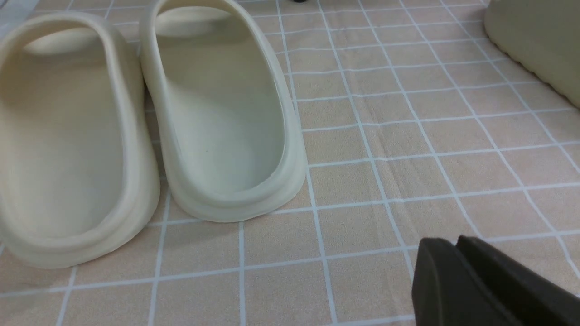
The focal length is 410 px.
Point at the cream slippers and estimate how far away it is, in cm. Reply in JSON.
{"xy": [217, 113], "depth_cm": 31.2}
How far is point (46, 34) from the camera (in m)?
0.28
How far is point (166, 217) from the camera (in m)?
0.26
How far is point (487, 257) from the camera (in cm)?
10.2
